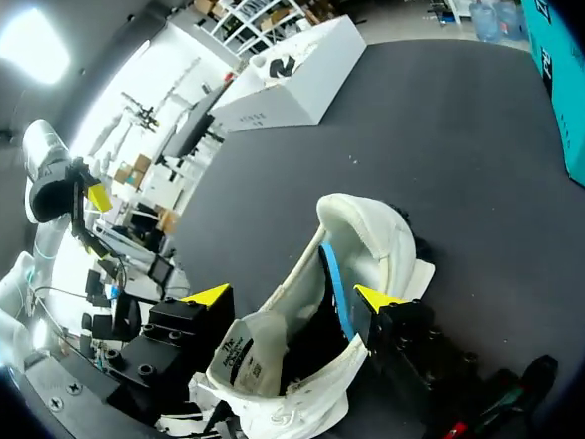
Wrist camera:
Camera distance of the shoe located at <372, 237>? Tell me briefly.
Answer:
I'd estimate 0.107 meters.
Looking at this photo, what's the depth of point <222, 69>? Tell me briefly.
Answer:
It's about 3.721 meters away.
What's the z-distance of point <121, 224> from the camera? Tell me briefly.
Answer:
Close to 3.112 meters.
